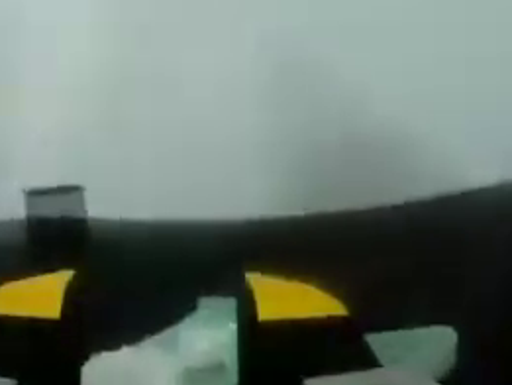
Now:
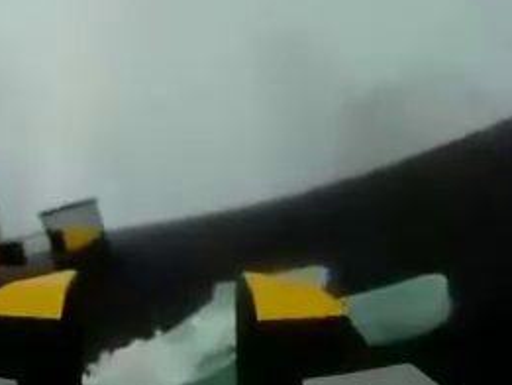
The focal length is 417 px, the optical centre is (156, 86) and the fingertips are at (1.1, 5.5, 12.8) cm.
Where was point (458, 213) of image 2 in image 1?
[453, 265]
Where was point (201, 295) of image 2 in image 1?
[185, 306]
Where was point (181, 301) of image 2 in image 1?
[165, 310]
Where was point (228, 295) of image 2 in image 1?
[215, 307]
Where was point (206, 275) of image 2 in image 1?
[191, 286]
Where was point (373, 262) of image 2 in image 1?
[375, 297]
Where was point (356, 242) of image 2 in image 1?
[349, 277]
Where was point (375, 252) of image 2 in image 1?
[369, 290]
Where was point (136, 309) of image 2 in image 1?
[114, 309]
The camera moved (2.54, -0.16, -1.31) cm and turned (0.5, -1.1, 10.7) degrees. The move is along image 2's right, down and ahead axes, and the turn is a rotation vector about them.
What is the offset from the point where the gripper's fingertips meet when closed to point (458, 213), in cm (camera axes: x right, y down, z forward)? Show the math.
In image 1: (453, 265)
Lens distortion: too large to triangulate
Depth ≈ 24.5 cm
Right of the camera ≈ 22.9 cm
Down from the camera ≈ 9.6 cm
From the fingertips = (right, down, depth) − fingertips = (22.9, 9.6, 24.5) − (1.1, 5.5, 12.8) = (21.8, 4.1, 11.7) cm
Is that point where the fingertips would close? no
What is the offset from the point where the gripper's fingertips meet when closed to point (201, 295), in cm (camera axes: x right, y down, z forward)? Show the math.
In image 1: (185, 306)
Lens distortion: too large to triangulate
Depth ≈ 31.4 cm
Right of the camera ≈ 3.7 cm
Down from the camera ≈ 17.4 cm
From the fingertips = (right, down, depth) − fingertips = (3.7, 17.4, 31.4) − (1.1, 5.5, 12.8) = (2.6, 11.9, 18.6) cm
Is that point where the fingertips would close? no
